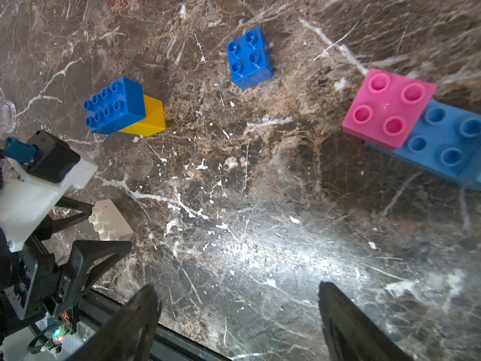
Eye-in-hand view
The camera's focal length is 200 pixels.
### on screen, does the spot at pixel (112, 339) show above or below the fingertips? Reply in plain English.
In the 2D image, the spot at pixel (112, 339) is below the fingertips.

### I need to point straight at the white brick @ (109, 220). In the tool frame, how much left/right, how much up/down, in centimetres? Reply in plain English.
Aligning the claw with the white brick @ (109, 220) in the gripper frame takes 17.3 centimeters left and 7.8 centimeters down.

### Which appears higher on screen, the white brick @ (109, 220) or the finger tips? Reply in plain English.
In the photo, the white brick @ (109, 220) appears higher than the finger tips.

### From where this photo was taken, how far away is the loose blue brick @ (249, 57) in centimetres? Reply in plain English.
The estimated depth of the loose blue brick @ (249, 57) from the camera is 16.1 centimeters.

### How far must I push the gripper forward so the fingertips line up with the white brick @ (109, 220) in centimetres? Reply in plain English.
Projected onto the approach axis, the distance from the fingertips to the white brick @ (109, 220) comes to 15.4 centimeters.

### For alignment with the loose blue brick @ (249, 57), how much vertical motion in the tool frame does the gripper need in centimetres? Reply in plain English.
In the tool frame, the up-or-down offset from the tool line to the loose blue brick @ (249, 57) is 9.7 centimeters up.

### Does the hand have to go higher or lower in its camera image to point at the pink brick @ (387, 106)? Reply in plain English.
As shown by the wrist cam, the gripper reaches the pink brick @ (387, 106) in aim by moving up.

